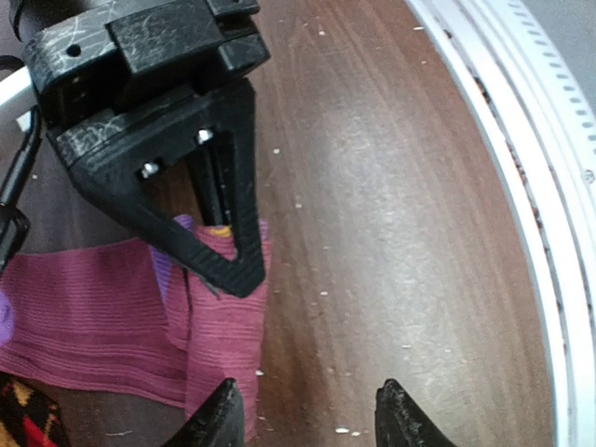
Say the depth of point <406, 402>. [centimetres]
Answer:
roughly 7.5 centimeters
Tell me the distance between the camera and point <348, 106>. [centimetres]
Answer:
roughly 15.9 centimeters
Given point <249, 142> and point <420, 373>, return the one closer to the camera.
Answer:
point <249, 142>
What's the distance from my viewpoint to point <485, 269> (centimetres)?
Answer:
roughly 14.5 centimeters
Looking at this photo, what's the depth of point <74, 304> (centimetres)?
Answer:
roughly 13.2 centimeters
